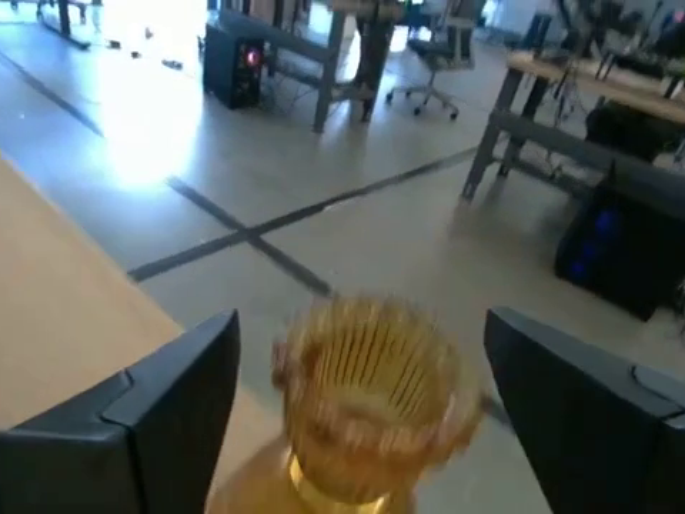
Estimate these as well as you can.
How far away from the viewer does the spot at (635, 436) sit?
0.07 m
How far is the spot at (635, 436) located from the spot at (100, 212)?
2.20 m
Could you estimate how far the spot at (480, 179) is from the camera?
2.79 m
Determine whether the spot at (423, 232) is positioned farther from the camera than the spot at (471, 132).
no
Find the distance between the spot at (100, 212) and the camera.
1.96 m
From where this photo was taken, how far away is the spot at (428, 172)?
3.03 m
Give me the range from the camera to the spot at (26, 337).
0.18 m
